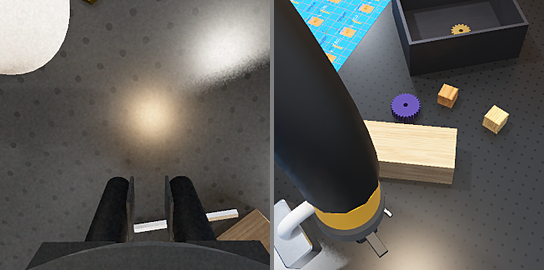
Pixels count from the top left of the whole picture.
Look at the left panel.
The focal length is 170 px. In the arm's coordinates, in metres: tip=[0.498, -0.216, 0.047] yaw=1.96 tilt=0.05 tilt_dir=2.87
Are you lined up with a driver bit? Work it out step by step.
Driver bit: pixel (163, 222)
Going straight down, the gripper lands at: (148, 171)
Offset right in the picture ≈ 0.010 m
Offset up in the picture ≈ -0.041 m
Picture right, in the arm's axes = (cos(yaw), sin(yaw)) = (cos(1.96), sin(1.96)) = (-0.379, 0.925)
Picture up, in the arm's axes = (-sin(yaw), cos(yaw)) = (-0.925, -0.379)
Move = offset right × picture right + offset up × picture up = 0.010 × (-0.379, 0.925) + (-0.041) × (-0.925, -0.379) = (0.034, 0.025) m
Target = tip + move = (0.498, -0.216) + (0.034, 0.025) = (0.532, -0.191) m
Distance to move = √(0.034² + 0.025²) = 0.042 m
Lined up (within 0.02 m)? 0.042 ≥ 0.02, so no
